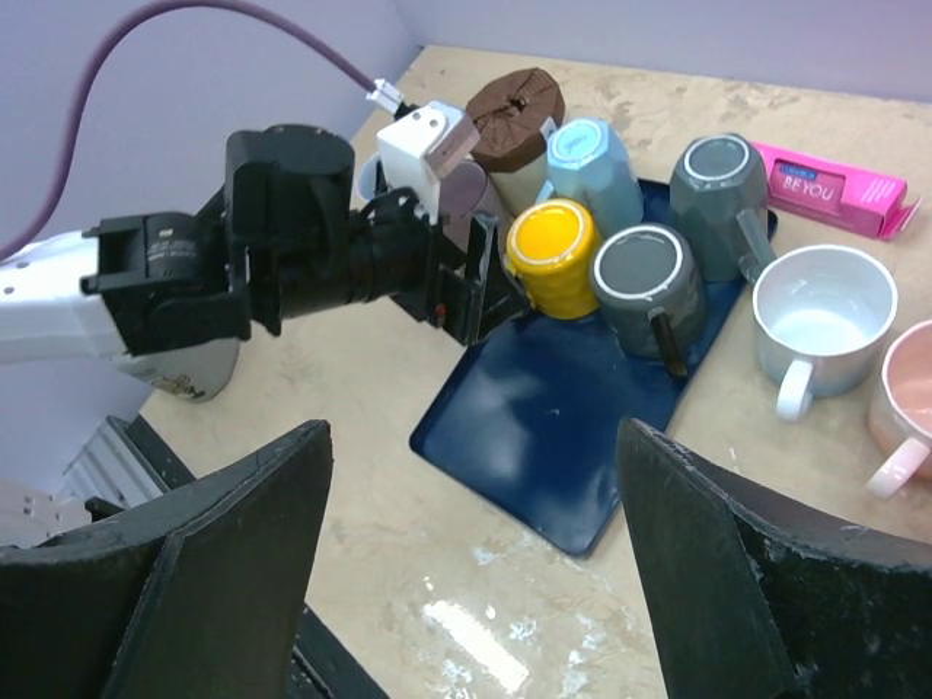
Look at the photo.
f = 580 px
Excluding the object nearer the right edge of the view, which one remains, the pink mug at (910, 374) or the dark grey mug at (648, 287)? The dark grey mug.
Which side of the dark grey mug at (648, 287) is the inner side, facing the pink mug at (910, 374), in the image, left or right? Right.
